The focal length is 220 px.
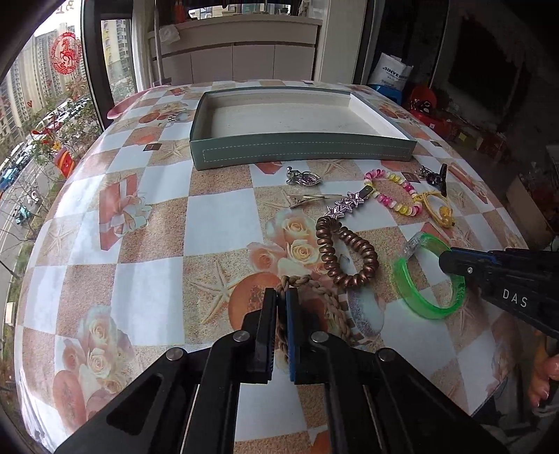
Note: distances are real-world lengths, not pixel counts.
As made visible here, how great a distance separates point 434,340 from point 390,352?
10.0 cm

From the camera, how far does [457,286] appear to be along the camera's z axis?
14.2 cm

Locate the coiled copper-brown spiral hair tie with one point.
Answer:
(346, 255)

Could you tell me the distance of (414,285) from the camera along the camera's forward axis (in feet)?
0.484

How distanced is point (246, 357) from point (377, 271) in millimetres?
121

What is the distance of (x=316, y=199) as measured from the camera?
0.613ft

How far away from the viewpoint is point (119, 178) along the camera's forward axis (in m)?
0.194

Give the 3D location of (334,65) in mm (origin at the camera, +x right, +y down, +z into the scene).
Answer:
(366, -1199, 1102)

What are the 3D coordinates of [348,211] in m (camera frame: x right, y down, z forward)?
(0.060, -0.025, 0.187)

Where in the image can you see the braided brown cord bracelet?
(329,305)

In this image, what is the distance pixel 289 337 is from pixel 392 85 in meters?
1.912

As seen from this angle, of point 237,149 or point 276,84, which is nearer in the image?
point 237,149

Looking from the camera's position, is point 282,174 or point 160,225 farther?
point 282,174

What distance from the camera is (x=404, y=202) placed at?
0.207 metres

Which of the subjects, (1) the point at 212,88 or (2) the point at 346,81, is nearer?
(1) the point at 212,88

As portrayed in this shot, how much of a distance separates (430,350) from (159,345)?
18.9 cm

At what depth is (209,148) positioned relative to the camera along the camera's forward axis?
195 mm

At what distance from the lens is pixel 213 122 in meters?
0.285

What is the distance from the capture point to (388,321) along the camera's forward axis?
0.426 ft

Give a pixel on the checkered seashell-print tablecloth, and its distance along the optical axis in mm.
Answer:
[217,223], 171 mm
